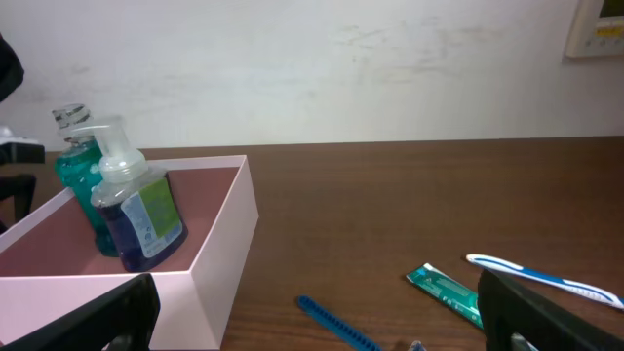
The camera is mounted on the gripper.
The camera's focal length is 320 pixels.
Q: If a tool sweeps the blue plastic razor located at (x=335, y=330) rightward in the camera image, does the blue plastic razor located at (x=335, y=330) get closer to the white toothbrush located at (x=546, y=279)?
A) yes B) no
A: A
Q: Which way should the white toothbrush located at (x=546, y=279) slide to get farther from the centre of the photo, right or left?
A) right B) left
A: A
